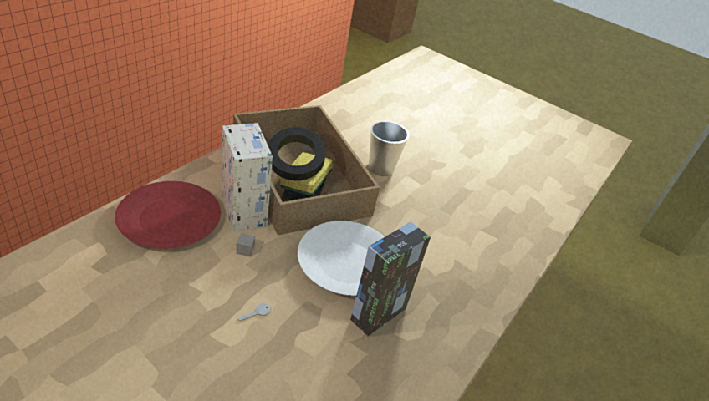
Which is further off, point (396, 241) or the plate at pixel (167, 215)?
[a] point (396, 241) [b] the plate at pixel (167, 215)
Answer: [b] the plate at pixel (167, 215)
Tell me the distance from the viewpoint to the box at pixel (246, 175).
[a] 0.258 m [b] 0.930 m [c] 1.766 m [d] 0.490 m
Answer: [b] 0.930 m
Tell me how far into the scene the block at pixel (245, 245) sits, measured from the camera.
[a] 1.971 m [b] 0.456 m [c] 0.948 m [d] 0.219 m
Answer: [c] 0.948 m
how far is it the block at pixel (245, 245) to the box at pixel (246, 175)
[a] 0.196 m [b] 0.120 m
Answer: [b] 0.120 m
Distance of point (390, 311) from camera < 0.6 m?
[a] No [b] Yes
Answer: [a] No
